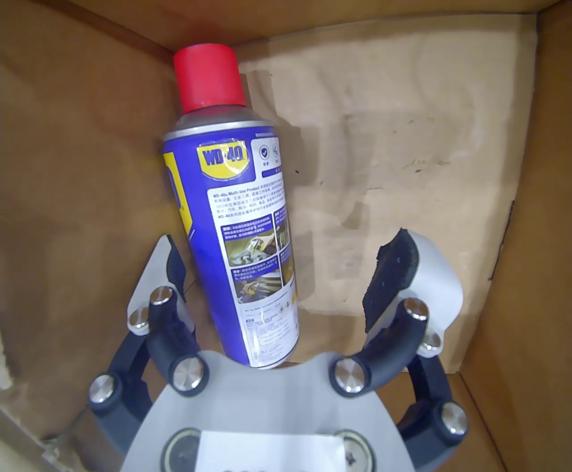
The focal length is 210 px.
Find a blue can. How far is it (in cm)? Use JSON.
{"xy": [232, 222], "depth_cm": 10.5}
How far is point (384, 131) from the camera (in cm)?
13.2
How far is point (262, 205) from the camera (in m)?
0.108
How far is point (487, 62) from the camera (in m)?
0.106
